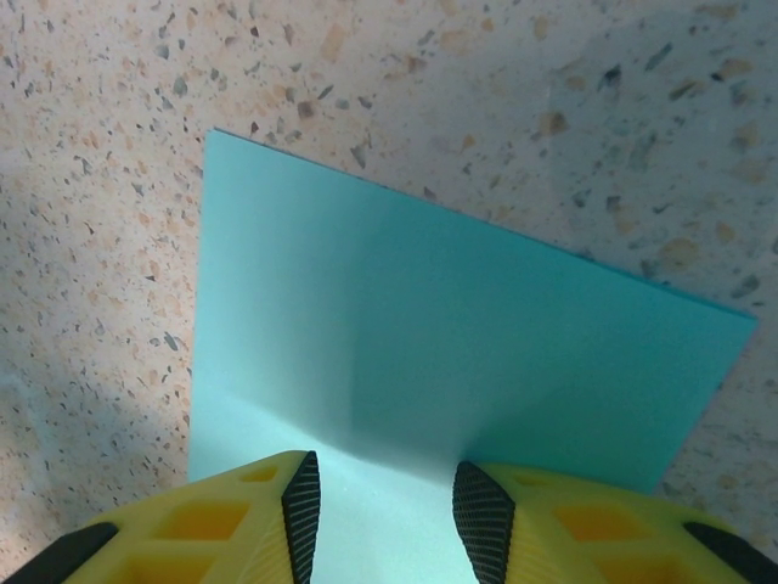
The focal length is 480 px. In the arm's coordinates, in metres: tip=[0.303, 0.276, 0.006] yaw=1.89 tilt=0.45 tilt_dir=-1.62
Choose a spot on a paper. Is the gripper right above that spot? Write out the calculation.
Paper: at (390, 333)
Spot straight below the gripper: (403, 464)
Gap right in the image ≈ -0.001 m
Gap up in the image ≈ 0.028 m
Image right, in the arm's axes = (cos(yaw), sin(yaw)) = (cos(1.89), sin(1.89)) = (-0.314, 0.949)
Image up, in the arm's axes = (-sin(yaw), cos(yaw)) = (-0.949, -0.314)
Move = gap right × image right + gap up × image up = -0.001 × (-0.314, 0.949) + 0.028 × (-0.949, -0.314) = (-0.026, -0.010) m
New position = tip + move = (0.303, 0.276) + (-0.026, -0.010) = (0.277, 0.266) m
Distance to move = √((-0.026)² + (-0.010)²) = 0.028 m
Lined up (within 0.02 m)? 0.028 ≥ 0.02, so no
